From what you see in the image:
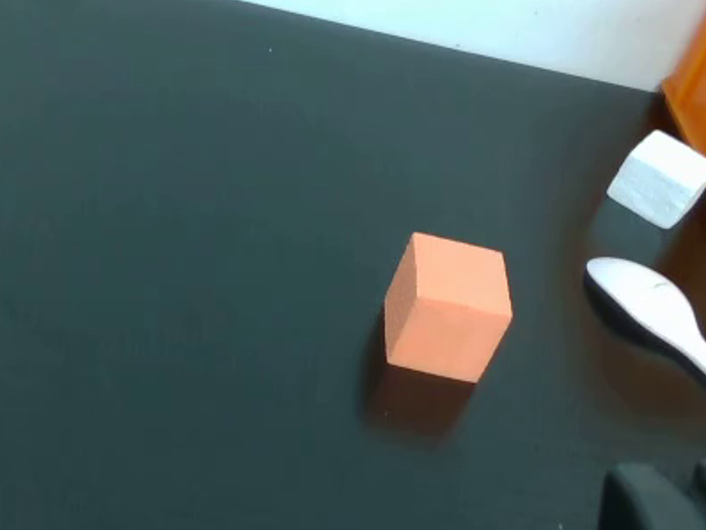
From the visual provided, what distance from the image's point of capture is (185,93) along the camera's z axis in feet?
1.674

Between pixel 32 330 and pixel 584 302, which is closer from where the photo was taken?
pixel 32 330

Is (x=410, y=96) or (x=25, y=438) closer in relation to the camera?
(x=25, y=438)

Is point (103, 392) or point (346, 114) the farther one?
point (346, 114)

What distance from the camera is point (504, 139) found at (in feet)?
1.854

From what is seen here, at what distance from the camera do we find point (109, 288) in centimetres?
39.3

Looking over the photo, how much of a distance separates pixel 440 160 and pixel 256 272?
5.68 inches

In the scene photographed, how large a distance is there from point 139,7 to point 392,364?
264mm

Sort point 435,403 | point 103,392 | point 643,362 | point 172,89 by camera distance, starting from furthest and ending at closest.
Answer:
point 172,89, point 643,362, point 435,403, point 103,392

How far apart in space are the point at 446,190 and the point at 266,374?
0.546 ft

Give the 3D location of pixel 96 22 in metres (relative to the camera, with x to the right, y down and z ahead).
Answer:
(-0.130, -0.123, 0.537)

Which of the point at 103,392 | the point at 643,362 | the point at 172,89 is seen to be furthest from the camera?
the point at 172,89

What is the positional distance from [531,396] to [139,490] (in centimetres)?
16.4

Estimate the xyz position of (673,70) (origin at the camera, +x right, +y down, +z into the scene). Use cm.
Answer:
(18.5, -11.4, 64.8)

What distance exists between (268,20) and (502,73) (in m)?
0.137

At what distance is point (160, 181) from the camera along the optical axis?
0.452m

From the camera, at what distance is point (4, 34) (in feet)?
1.653

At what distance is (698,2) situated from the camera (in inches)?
24.50

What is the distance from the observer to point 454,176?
0.525 metres

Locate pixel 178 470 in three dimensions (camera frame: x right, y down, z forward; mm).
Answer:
(-56, 66, 340)

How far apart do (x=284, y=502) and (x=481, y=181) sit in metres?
0.234

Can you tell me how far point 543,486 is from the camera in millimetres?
385

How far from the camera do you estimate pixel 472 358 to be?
1.332ft
